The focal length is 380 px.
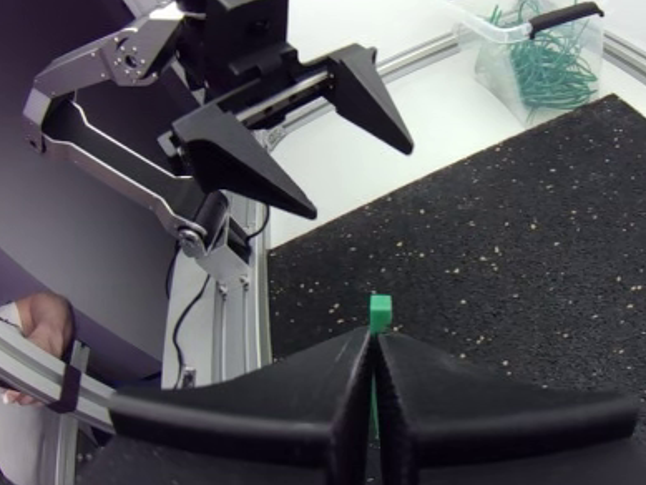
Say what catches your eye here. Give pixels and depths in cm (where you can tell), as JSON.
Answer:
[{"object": "transparent bin", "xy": [528, 47]}, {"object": "dark handle", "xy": [563, 17], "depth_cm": 31.3}]

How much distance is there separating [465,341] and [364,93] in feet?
0.813

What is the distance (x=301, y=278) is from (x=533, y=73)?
43.4 cm

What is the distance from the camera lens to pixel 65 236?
1.295m

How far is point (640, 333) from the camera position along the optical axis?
0.795 ft

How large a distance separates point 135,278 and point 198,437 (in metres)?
1.779

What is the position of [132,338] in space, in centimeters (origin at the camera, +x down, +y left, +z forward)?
(40.3, 82.7, 143.4)

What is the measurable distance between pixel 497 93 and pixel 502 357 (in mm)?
428

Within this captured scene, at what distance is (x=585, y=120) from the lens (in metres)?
0.410

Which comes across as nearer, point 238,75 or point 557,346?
point 238,75

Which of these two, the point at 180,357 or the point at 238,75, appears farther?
the point at 180,357

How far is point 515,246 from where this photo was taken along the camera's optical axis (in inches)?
14.47

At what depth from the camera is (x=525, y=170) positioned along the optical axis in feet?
1.375

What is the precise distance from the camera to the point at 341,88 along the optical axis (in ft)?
0.786

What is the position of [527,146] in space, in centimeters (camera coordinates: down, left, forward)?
(-12.8, -26.9, 43.8)

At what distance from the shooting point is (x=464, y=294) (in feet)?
1.205

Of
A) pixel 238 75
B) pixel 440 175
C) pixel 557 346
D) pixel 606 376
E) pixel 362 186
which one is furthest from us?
pixel 362 186

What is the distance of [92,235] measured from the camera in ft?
4.703
